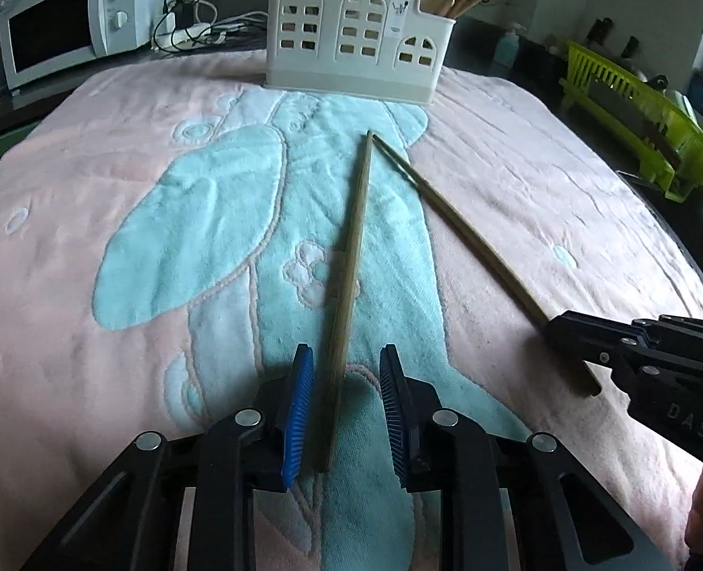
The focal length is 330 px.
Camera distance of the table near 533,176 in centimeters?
26.4 cm
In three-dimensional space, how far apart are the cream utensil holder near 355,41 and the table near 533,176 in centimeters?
21.7 cm
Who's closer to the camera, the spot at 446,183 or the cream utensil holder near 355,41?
the spot at 446,183
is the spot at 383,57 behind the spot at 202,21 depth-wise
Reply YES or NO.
NO
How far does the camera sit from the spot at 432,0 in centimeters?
26.1 cm
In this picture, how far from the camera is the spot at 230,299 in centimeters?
14.4 cm
